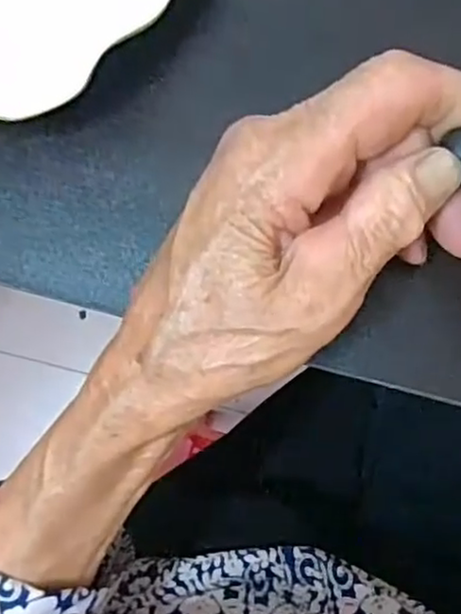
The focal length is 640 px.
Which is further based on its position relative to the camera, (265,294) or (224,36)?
(224,36)

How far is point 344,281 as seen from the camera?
0.181 m

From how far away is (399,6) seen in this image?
266 mm

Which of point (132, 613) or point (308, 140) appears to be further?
point (132, 613)

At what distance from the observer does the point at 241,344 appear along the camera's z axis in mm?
187

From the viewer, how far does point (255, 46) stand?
10.53 inches

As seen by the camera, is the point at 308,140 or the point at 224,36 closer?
the point at 308,140

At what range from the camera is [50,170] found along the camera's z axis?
25.2 centimetres

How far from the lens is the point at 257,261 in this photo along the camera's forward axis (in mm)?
181

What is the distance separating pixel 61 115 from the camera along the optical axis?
9.83 inches

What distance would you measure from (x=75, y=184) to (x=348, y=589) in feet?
0.796

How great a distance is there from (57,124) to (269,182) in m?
0.102

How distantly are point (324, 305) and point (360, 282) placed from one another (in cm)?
1.3

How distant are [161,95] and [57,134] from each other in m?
0.041

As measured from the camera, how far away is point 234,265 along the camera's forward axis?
183 mm

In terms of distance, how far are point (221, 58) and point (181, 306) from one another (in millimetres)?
120

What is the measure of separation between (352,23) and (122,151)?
0.337 feet

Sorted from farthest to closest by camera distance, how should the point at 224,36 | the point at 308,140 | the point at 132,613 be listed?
the point at 132,613, the point at 224,36, the point at 308,140

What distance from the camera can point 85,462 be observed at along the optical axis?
0.217 m

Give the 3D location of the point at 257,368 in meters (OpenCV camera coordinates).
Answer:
(0.009, 0.019, 0.191)

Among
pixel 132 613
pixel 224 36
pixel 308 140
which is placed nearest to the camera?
pixel 308 140

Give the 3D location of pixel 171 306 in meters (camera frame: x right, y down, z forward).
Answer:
(-0.016, 0.001, 0.191)

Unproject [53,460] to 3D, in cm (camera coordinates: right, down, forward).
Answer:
(-6.0, 5.4, 22.8)
